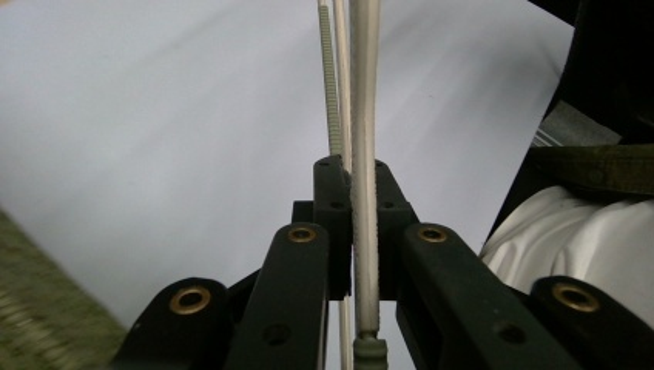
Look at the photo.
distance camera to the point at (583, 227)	12.4 inches
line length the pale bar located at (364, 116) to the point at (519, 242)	14.0 inches
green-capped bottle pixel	can't see any green-capped bottle
